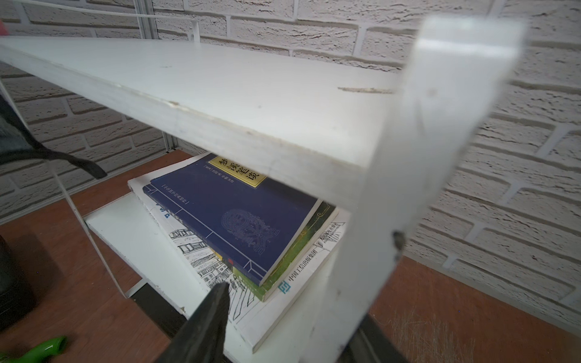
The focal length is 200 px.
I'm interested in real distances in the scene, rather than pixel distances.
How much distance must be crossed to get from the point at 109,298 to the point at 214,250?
1.016 ft

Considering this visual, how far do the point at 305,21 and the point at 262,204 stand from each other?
372 millimetres

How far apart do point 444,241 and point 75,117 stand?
0.979 m

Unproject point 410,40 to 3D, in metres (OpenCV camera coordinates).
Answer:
(0.219, -0.220, 0.346)

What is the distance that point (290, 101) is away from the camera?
8.1 cm

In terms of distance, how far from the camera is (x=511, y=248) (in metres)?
0.394

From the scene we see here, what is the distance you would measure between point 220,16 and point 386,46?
0.399 meters

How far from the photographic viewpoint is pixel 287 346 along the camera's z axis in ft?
0.607

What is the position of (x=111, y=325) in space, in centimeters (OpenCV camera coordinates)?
(-26.5, 21.2, 31.6)

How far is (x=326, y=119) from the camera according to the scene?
0.218 feet

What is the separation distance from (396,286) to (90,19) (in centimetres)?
94.2

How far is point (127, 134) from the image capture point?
0.682 m

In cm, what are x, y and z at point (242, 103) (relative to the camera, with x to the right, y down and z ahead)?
(-1.4, -2.5, 7.2)

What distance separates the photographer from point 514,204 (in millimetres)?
365

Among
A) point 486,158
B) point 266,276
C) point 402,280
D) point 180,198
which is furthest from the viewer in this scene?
point 402,280

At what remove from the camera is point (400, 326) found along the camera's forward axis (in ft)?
1.137

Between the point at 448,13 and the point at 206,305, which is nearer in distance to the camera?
the point at 206,305

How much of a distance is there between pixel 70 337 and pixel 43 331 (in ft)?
0.148

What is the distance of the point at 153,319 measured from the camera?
1.063 feet

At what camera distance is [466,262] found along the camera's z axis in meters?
0.441

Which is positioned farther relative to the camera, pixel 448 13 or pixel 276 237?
pixel 448 13

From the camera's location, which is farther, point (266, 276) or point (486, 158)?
point (486, 158)

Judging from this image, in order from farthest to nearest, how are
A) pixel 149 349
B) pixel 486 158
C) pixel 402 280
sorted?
pixel 402 280 > pixel 486 158 > pixel 149 349
